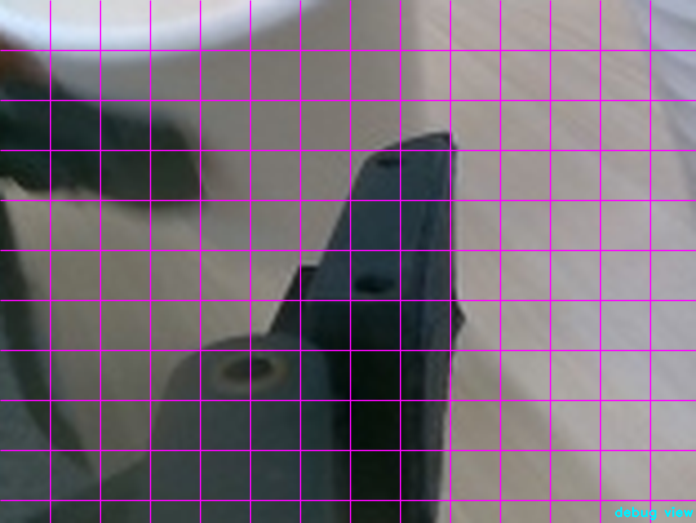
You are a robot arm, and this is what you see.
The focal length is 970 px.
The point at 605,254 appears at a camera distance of 11.4in.
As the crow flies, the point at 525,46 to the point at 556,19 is 0.7in.
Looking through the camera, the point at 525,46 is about 14.3in away.
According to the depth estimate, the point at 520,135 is 13.2in from the camera.
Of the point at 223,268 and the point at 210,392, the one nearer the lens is the point at 210,392.
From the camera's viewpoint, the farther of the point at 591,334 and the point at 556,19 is the point at 556,19.
